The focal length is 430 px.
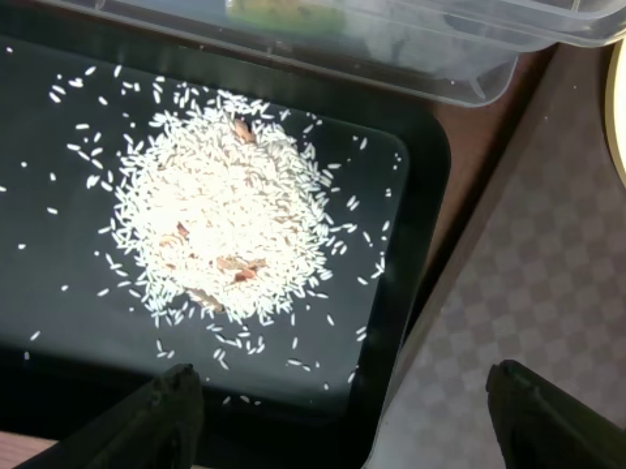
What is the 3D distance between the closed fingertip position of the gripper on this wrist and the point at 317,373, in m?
0.150

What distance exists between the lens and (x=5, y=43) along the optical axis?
0.706 ft

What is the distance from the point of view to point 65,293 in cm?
23.4

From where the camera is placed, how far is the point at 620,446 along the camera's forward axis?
56mm

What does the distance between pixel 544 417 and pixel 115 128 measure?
221 millimetres

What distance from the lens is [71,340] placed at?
23.8 cm

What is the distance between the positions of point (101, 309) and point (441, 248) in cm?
18.6

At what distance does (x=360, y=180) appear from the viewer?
0.725 ft

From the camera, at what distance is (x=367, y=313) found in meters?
0.232

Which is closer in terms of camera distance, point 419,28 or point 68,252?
point 419,28

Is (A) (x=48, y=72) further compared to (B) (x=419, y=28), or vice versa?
(A) (x=48, y=72)

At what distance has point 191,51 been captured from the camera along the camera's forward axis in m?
0.207

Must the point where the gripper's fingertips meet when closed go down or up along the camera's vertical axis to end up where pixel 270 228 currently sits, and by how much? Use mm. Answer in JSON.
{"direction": "up", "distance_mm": 37}

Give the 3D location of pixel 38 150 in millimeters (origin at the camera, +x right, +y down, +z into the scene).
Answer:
(-138, -42, 223)

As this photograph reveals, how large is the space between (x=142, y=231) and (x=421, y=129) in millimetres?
153

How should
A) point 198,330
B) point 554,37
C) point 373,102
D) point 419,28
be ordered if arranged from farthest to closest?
1. point 198,330
2. point 373,102
3. point 419,28
4. point 554,37

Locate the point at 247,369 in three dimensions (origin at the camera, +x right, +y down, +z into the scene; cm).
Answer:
(-3.6, 7.5, 23.8)

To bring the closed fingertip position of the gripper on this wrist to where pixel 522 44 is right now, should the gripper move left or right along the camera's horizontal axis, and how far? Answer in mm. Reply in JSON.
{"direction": "right", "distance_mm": 65}

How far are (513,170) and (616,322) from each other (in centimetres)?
11.0

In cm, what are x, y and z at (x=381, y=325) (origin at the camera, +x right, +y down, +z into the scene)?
(3.8, 4.9, 22.9)

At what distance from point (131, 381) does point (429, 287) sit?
6.83 inches

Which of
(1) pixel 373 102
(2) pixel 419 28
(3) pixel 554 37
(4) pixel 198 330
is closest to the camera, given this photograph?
(3) pixel 554 37

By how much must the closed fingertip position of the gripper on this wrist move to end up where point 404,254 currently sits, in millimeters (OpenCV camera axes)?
(43, -23, 126)

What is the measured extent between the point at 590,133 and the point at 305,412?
0.718 ft

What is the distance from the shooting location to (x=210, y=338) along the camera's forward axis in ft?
0.773

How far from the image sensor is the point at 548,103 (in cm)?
21.2

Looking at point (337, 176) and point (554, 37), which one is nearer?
point (554, 37)
